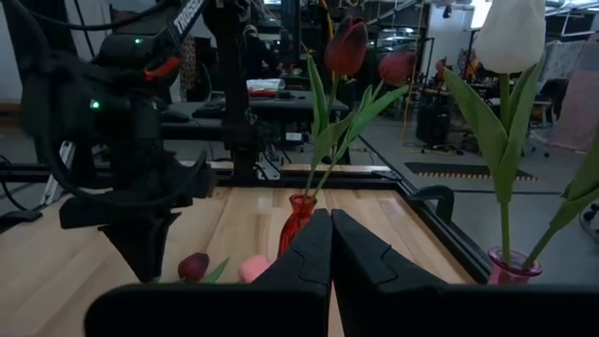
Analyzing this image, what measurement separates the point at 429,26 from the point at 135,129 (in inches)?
210.11

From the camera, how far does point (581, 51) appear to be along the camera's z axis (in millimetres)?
3651

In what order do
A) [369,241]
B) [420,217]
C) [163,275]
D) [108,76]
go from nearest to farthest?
[369,241] < [108,76] < [163,275] < [420,217]

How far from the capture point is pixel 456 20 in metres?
4.60

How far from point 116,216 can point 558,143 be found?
199.12 inches

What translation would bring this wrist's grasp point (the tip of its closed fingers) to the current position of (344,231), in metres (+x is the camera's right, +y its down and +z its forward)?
(0.001, -0.001, -0.024)

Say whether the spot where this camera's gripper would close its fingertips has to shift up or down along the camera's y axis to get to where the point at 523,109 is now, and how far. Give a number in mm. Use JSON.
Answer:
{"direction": "up", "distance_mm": 55}

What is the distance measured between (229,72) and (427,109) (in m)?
4.11

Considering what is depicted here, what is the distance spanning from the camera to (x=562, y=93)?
3785mm

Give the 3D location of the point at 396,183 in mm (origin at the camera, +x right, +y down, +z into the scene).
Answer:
(221, 32, 716)

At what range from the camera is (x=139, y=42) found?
1.012 feet

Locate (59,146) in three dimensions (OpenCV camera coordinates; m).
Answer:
(-0.198, -0.019, 0.246)

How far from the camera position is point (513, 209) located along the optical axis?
2.46m

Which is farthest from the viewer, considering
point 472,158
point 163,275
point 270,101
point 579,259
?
point 472,158

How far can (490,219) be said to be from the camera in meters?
2.29

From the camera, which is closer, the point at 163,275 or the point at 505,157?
the point at 505,157

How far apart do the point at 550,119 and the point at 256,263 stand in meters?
4.86

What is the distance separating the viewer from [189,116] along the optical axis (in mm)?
1064

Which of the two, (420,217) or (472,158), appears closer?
(420,217)

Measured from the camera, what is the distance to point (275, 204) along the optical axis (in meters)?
0.61

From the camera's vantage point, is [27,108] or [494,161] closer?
[494,161]

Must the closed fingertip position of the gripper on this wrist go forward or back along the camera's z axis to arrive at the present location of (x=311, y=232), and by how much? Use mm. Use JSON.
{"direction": "back", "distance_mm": 26}

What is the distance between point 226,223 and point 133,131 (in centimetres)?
26.8

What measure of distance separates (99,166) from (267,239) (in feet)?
1.58

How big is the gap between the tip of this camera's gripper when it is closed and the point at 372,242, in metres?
0.03

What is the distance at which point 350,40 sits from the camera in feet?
0.78

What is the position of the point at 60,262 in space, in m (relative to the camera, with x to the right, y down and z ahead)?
(-0.334, 0.129, 0.417)
